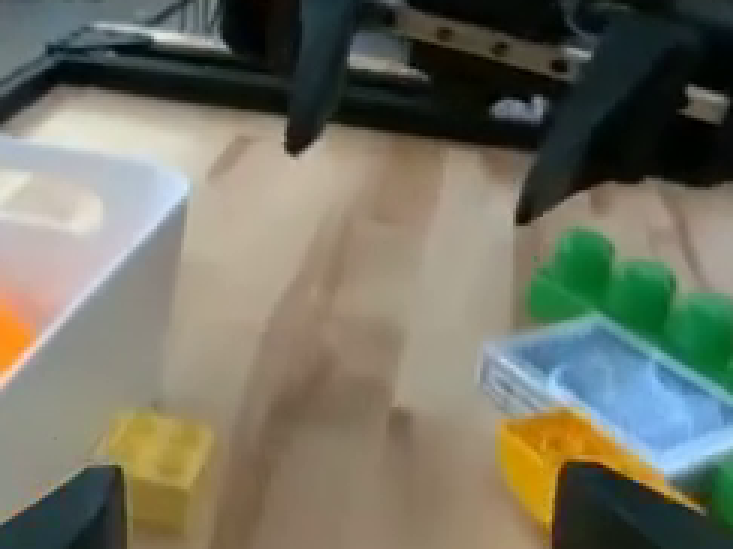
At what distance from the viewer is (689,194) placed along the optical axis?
2.019ft

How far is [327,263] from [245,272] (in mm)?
41

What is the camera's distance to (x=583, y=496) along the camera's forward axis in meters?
0.10

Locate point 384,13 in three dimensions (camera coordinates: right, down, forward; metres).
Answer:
(0.005, -0.091, 0.351)

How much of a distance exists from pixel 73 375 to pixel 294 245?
235 mm

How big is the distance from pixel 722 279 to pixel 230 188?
0.855 feet

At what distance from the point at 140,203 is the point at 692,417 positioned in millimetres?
209

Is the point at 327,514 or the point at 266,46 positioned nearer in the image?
the point at 327,514

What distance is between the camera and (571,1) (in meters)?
0.34

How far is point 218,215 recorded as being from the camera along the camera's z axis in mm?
509

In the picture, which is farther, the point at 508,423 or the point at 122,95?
the point at 122,95

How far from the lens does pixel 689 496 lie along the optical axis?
33.2 centimetres

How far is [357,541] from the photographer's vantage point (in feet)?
1.00

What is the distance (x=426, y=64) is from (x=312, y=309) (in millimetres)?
125

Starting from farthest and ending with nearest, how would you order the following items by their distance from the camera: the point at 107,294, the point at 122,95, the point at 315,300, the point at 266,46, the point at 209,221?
the point at 122,95
the point at 209,221
the point at 315,300
the point at 266,46
the point at 107,294

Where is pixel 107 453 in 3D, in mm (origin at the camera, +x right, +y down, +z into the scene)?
(-81, 56, 294)

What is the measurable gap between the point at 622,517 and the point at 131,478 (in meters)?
0.22

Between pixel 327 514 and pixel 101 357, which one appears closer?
pixel 101 357

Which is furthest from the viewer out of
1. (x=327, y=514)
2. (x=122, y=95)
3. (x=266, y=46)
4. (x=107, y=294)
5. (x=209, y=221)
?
(x=122, y=95)

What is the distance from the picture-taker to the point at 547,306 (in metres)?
0.44

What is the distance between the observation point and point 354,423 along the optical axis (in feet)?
1.19

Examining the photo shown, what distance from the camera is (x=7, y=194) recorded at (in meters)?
0.36

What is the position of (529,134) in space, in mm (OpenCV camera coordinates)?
(103, -90, 654)
